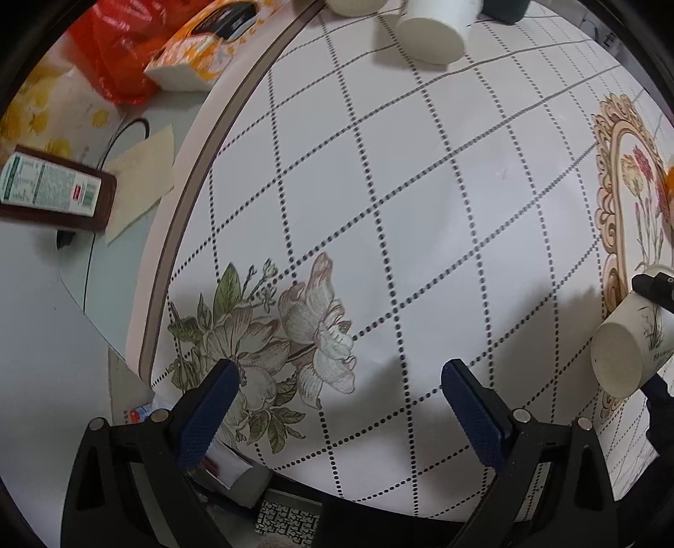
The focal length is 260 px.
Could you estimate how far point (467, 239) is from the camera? 155 millimeters
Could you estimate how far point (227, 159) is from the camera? 172 millimeters
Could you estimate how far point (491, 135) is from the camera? 153 millimeters
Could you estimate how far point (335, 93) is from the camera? 165 millimeters
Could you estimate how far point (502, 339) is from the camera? 152 millimeters
